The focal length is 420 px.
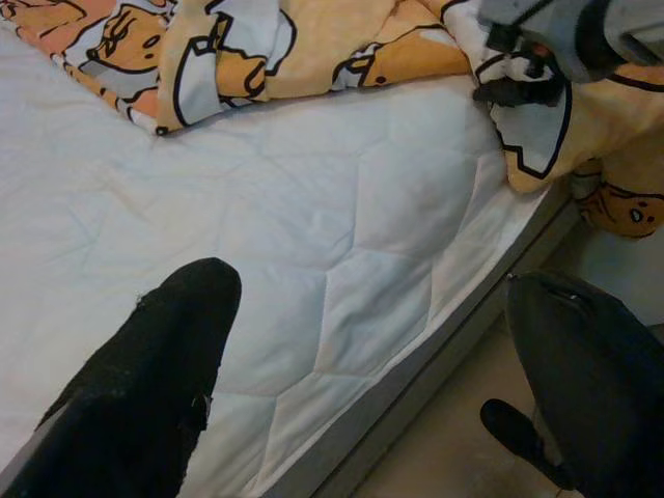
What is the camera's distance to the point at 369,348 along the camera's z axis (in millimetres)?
385

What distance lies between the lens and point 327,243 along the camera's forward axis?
0.372m

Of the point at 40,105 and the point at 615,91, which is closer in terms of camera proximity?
the point at 615,91

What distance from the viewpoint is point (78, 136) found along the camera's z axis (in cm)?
46.7

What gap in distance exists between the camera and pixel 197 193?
1.302 ft

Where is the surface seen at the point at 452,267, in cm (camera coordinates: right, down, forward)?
(11.8, 1.9, 42.3)

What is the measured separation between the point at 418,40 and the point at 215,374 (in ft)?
1.364

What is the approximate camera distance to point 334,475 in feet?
1.810

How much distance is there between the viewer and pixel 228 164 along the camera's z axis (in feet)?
1.342

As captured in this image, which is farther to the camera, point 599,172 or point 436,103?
point 599,172

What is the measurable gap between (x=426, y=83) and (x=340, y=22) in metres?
0.115

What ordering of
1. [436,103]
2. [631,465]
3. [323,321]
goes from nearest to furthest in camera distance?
1. [631,465]
2. [323,321]
3. [436,103]

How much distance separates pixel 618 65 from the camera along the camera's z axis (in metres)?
0.278

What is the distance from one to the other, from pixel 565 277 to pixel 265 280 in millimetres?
289

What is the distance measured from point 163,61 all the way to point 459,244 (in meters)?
0.344

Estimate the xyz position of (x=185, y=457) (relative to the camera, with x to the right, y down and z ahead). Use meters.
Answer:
(-0.026, 0.036, 0.072)

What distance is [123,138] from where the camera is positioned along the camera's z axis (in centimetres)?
45.2

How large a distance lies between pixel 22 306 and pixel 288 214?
242 millimetres

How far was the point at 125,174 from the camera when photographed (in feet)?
1.386

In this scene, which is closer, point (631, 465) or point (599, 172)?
point (631, 465)

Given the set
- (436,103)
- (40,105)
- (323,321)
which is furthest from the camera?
(40,105)

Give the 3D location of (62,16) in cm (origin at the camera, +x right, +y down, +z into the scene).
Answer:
(-39.4, -33.6, 60.6)

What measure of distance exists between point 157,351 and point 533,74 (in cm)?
38.0
